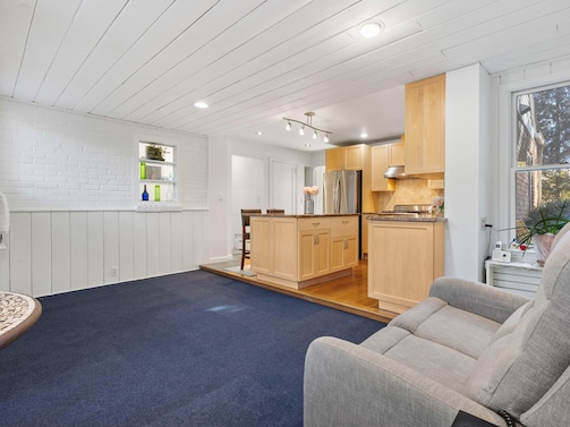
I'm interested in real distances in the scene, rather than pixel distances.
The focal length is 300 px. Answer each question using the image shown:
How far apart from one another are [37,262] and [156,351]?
2.62 metres

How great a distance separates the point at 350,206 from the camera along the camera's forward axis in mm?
5933

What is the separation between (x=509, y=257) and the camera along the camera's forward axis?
2460 mm

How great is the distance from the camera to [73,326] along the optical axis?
3020 mm

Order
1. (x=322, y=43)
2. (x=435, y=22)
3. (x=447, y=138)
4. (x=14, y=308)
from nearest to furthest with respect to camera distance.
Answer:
(x=14, y=308), (x=435, y=22), (x=322, y=43), (x=447, y=138)

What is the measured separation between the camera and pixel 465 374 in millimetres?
1126

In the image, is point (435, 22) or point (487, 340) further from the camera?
point (435, 22)

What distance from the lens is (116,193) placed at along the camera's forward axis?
4603 mm

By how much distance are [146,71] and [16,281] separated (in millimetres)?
2970

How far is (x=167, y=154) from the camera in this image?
5189 millimetres

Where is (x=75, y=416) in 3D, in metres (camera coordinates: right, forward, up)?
(-1.09, 1.75, -1.06)

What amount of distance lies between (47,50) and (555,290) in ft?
11.7

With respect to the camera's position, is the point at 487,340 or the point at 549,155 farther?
the point at 549,155

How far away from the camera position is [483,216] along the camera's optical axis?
2596mm

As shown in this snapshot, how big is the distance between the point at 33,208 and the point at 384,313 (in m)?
4.26

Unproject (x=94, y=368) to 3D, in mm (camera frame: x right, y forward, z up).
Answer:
(-1276, 2236, -1049)

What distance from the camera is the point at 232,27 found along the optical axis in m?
2.11

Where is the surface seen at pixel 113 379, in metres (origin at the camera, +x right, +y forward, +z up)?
(-1.07, 2.08, -1.05)

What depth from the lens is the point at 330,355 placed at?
103 centimetres

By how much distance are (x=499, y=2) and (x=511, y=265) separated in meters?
1.96

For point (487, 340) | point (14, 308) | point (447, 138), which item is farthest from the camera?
point (447, 138)

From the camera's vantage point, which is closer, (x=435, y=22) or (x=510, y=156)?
(x=435, y=22)

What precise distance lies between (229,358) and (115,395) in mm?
689
